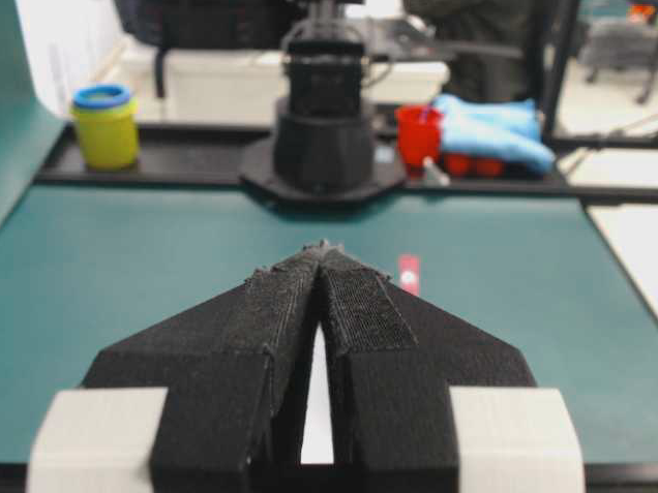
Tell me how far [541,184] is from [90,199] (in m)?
0.555

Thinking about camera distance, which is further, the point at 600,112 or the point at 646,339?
the point at 600,112

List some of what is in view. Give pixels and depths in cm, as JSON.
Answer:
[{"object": "red cup", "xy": [417, 133], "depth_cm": 84.6}, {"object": "yellow jar", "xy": [106, 124], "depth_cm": 81.0}]

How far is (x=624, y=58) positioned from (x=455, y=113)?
3.150 meters

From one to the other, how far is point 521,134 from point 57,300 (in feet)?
2.022

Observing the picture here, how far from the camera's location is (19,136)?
816 mm

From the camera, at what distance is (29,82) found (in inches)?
34.10

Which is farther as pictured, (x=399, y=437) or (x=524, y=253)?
(x=524, y=253)

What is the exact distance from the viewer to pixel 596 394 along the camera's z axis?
1.711 ft

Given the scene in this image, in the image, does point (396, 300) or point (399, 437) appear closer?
point (399, 437)

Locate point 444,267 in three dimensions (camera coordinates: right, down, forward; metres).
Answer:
(0.117, 0.021, 0.671)

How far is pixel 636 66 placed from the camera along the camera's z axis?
3.636 metres

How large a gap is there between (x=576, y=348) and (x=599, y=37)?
3.432 m

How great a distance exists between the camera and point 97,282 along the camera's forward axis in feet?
2.088

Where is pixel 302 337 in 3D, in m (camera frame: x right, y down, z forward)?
(-0.004, 0.012, 0.090)

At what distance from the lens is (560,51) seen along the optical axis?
919 mm

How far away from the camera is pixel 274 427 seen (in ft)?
0.228

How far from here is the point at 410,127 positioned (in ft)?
2.780
